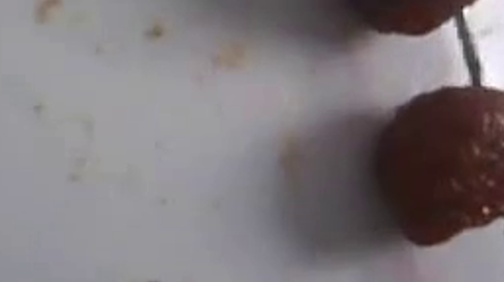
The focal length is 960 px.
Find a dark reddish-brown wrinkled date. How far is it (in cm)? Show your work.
Pixel: (457, 157)
Opposite edges: (431, 93), (483, 224)
Size in the image = √((483 - 431)² + (224 - 93)²) = 141 px
True size ≈ 2.3 cm
Distance from the camera = focal length · true size / size in the image = 960 · 2.3 / 141 = 15.7 cm
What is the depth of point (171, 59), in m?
0.144
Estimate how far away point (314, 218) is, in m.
0.155
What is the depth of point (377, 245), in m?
0.162
